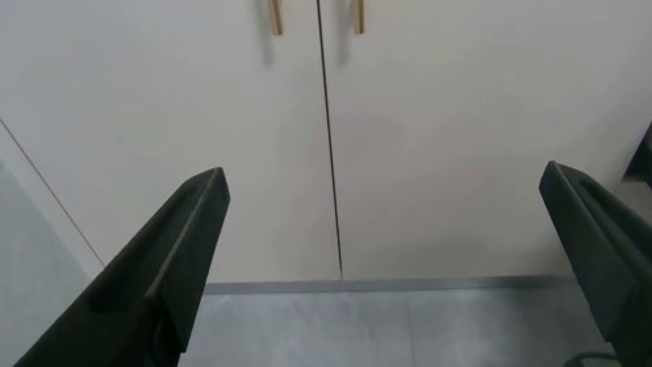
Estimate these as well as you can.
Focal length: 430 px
Comparing point (302, 140) and point (442, 26), the more distant object is point (302, 140).
Of point (454, 220) and point (172, 108), nearest the camera position is point (172, 108).
The estimated distance from point (172, 108) to point (540, 20) is 38.0 cm.
The Euclidean distance from point (241, 325) to point (302, 140) measures 38.6 cm.
The camera's distance to point (241, 325) comes out to 72.1 cm.
Point (540, 20) lies at roughly 39.4 cm from the camera.
In this image, the depth of point (534, 221) is roughly 57.5 cm.
